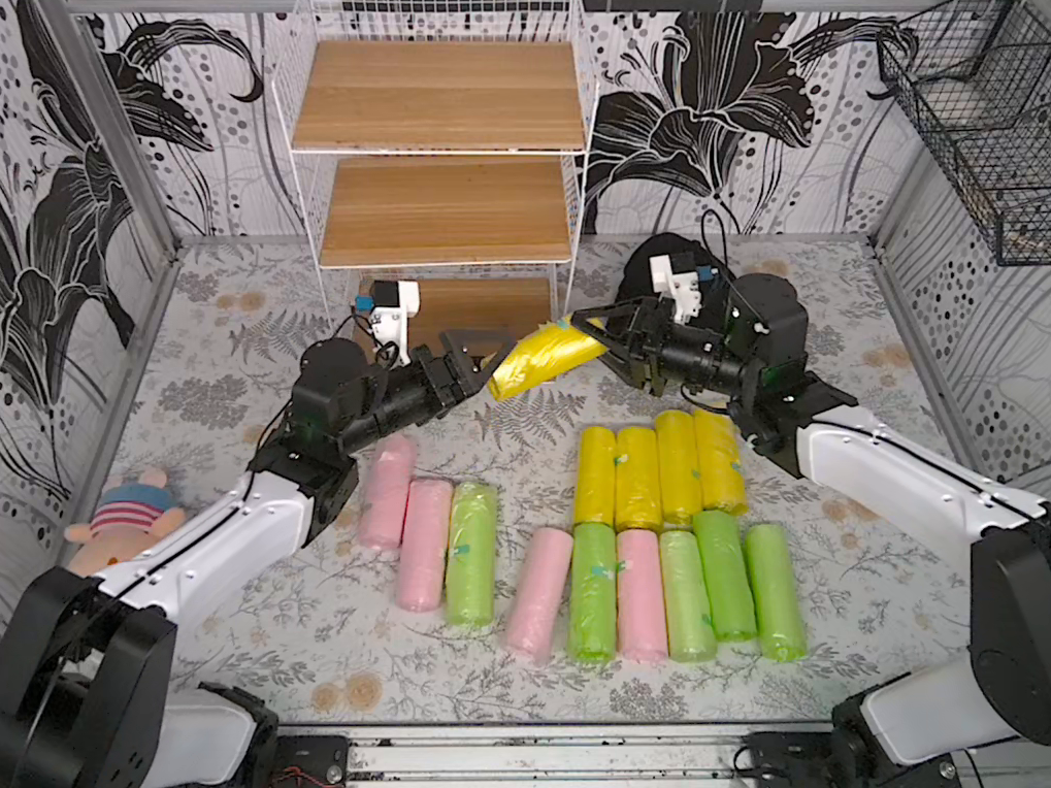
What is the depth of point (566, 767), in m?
0.76
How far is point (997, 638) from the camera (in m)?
0.46
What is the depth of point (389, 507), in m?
0.91
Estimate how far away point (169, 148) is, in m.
1.13
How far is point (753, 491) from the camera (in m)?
0.95
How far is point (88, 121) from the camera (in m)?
1.04
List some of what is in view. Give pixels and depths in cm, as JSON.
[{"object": "white wire wooden shelf", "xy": [435, 132], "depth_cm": 75.8}]
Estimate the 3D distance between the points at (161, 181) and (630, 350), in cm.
82.0
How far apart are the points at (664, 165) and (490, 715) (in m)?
0.80
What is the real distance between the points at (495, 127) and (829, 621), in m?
0.66
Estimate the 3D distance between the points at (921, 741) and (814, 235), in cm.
85.6
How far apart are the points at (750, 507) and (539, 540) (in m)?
0.27
